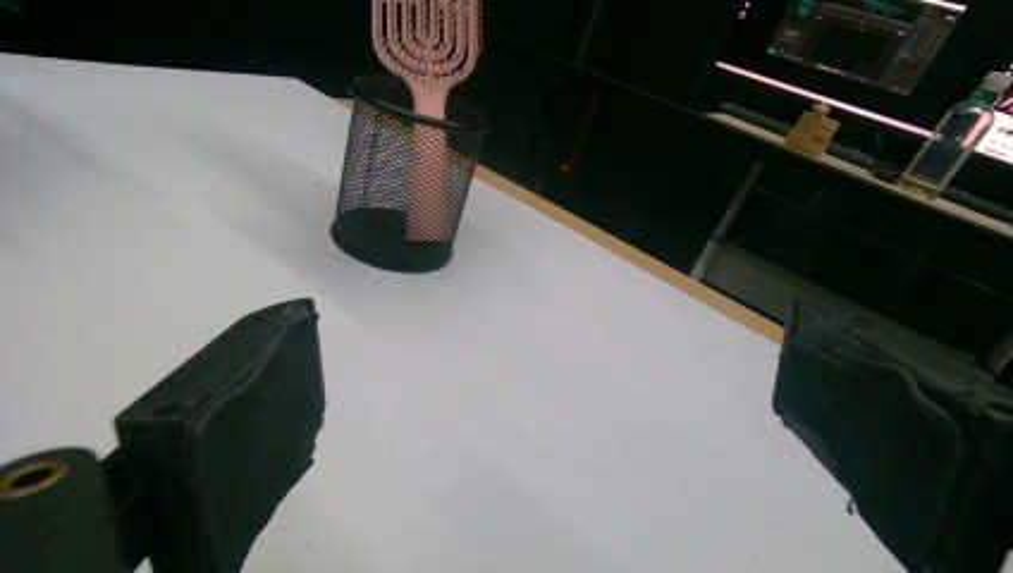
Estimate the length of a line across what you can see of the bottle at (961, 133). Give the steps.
Real span ≈ 8.1 cm
Opposite edges: (941, 118), (975, 144)
Span in pixels = √((975 − 941)² + (144 − 118)²) = 43 px
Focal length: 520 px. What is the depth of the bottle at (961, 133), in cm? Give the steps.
Depth = focal length × real span / span in pixels = 520 × 8.1 / 43 = 98.0 cm
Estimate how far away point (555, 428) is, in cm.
24.8
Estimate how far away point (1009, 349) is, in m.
1.311
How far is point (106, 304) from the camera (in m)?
0.226
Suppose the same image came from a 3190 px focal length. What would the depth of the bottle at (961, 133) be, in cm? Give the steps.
Depth = focal length × real span / span in pixels = 3190 × 8.1 / 43 = 600.9 cm
